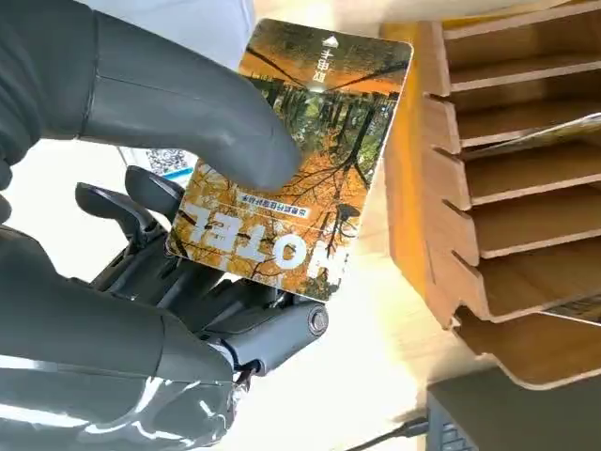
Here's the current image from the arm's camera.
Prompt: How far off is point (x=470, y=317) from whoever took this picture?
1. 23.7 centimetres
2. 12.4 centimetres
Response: 1

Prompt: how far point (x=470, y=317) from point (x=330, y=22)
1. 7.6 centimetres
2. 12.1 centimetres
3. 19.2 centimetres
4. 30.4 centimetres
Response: 3

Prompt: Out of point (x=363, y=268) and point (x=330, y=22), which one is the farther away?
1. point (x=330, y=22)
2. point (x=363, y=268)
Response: 2

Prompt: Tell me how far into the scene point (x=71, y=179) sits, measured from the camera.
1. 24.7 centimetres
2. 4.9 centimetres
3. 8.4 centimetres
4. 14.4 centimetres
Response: 1

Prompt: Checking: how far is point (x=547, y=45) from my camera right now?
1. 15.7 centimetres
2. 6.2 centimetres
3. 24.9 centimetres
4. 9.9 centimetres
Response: 3

